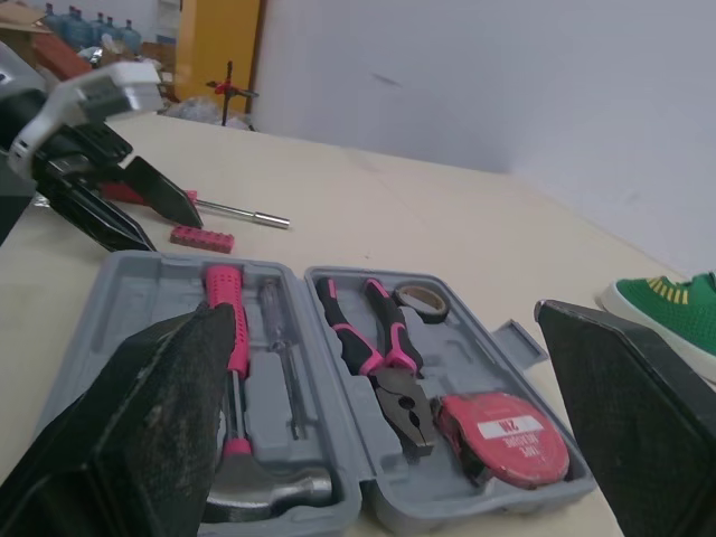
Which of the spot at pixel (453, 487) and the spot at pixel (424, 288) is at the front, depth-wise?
The spot at pixel (453, 487).
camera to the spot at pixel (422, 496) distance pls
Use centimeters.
19.2 centimeters.
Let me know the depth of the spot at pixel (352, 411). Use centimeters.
21.4 centimeters.
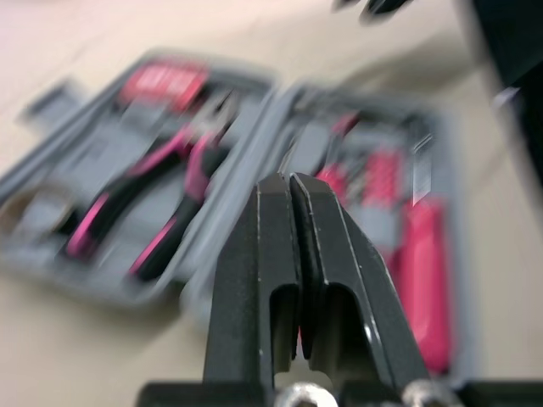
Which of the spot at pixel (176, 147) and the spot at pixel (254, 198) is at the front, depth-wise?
The spot at pixel (254, 198).
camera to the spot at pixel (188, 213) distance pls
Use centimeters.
18.8 centimeters.
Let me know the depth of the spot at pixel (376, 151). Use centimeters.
23.2 centimeters.
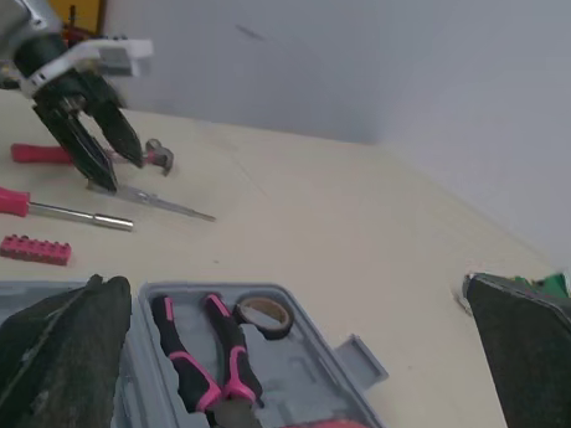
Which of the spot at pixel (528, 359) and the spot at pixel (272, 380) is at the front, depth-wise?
The spot at pixel (528, 359).
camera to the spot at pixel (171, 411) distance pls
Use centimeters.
24.9 centimeters.
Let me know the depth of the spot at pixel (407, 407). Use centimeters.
32.8 centimeters.
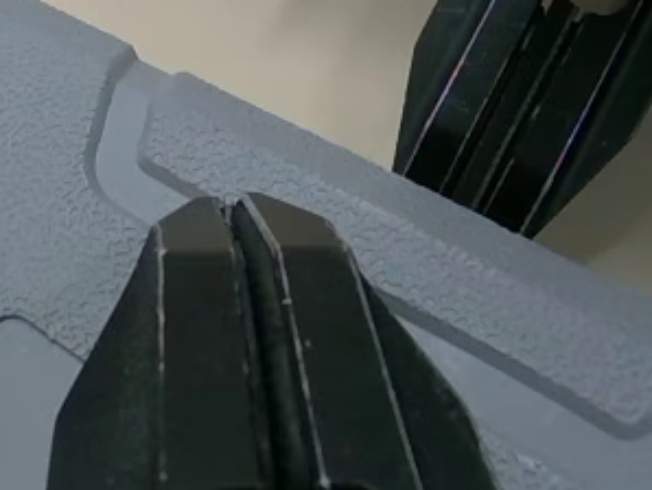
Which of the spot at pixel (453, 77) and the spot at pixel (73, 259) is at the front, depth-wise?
The spot at pixel (73, 259).
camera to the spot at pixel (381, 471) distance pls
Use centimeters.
6.0 centimeters.
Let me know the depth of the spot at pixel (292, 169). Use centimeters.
11.2 centimeters.
